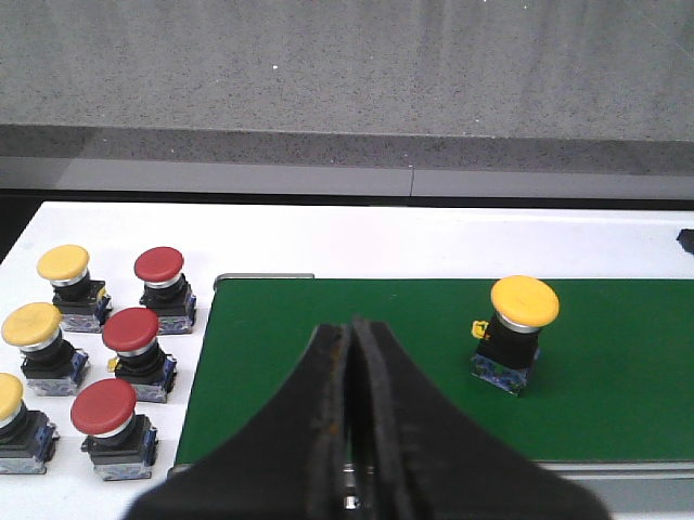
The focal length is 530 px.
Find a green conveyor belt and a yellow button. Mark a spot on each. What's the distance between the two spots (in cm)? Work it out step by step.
Green conveyor belt: pixel (608, 395), depth ≈ 34.9 cm
Yellow button: pixel (524, 298), depth ≈ 32.0 cm
Gap across the image ≈ 9.2 cm
Depth gap = 34.9 - 32.0 = 2.9 cm
Total distance = √(gap across the image² + depth gap²) = √(9.2² + 2.9²) = 9.6 cm
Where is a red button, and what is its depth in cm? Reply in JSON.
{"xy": [104, 405], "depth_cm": 33.5}
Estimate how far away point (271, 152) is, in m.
0.56
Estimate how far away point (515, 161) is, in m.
0.56
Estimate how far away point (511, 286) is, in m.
0.33
